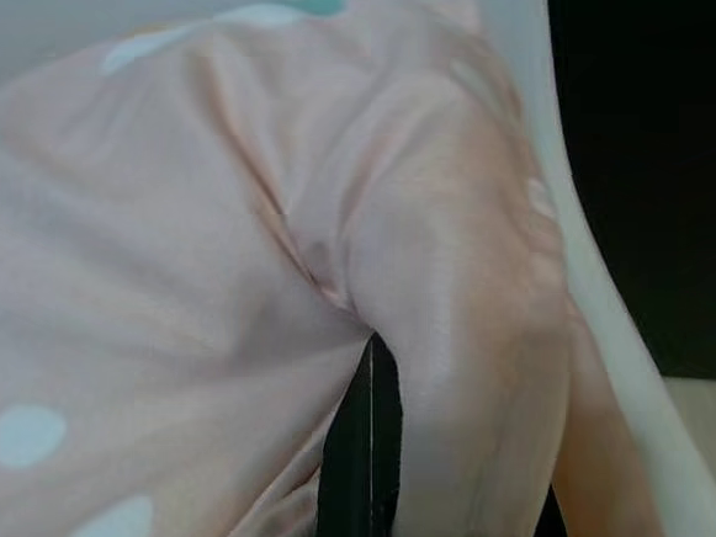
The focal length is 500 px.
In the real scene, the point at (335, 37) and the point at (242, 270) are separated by 67 mm, point to point.
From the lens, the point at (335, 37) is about 127 mm away.
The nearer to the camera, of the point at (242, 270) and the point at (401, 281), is the point at (401, 281).
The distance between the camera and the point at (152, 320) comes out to 106 mm.
